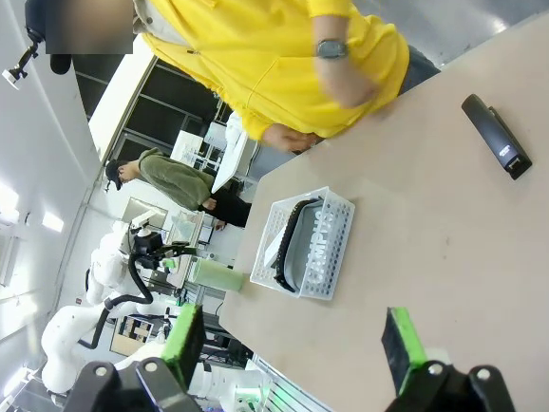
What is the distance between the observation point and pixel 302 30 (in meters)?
0.618

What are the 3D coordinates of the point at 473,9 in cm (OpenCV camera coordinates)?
(126.8, -124.9, 168.5)

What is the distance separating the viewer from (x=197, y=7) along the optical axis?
607mm

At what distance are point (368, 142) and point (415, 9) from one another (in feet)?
7.797

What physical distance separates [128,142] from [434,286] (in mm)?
4830

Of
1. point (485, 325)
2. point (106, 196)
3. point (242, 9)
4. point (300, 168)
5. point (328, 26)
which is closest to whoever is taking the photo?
point (485, 325)

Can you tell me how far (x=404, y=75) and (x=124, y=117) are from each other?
14.854ft

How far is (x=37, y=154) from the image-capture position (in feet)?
9.277

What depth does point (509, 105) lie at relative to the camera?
14.76 inches

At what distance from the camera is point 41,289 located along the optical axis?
362.0 cm

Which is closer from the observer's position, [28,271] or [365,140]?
[365,140]

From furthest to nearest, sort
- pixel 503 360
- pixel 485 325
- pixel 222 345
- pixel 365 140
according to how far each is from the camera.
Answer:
pixel 222 345 → pixel 365 140 → pixel 485 325 → pixel 503 360

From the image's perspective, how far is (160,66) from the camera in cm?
445.6

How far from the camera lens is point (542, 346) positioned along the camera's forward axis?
24.4 cm

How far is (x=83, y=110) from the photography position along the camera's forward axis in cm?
379.2

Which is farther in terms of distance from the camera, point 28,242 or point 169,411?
point 28,242

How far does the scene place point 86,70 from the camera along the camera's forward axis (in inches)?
150.59

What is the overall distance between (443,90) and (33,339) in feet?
16.127

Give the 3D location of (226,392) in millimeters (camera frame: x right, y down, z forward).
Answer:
(-150, 585, 967)

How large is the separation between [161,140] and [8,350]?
3423mm

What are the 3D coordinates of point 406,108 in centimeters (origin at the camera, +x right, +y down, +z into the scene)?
(25.2, -18.6, 61.1)

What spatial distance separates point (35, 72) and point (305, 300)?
301.8 cm

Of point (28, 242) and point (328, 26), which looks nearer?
point (328, 26)
